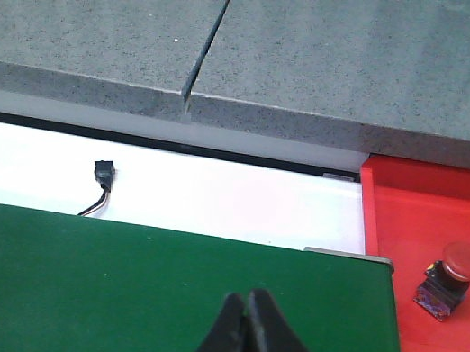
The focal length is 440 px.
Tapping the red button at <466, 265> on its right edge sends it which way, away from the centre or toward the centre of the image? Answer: toward the centre
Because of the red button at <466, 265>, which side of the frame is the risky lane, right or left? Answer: right
